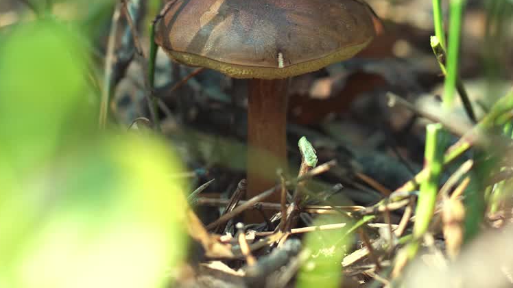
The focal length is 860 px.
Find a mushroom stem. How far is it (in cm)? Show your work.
Location: (266, 132)
Edge pixels: (261, 191), (270, 79)
Span in pixels = √((270 - 261)² + (191 - 79)²) = 112 px
Physical span ≈ 4.3 cm
Distance = focal length · physical span / span in pixels = 860 · 4.3 / 112 = 33.0 cm
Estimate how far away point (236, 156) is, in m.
0.355
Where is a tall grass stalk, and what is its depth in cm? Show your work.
Location: (427, 189)
Edge pixels: (413, 256), (438, 124)
Span in pixels = √((438 - 413)² + (256 - 124)²) = 134 px
Physical span ≈ 3.5 cm
Distance = focal length · physical span / span in pixels = 860 · 3.5 / 134 = 22.5 cm
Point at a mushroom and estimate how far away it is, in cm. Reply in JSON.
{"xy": [264, 42], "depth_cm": 27.8}
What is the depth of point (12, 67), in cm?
17.3
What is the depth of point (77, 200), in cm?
17.6
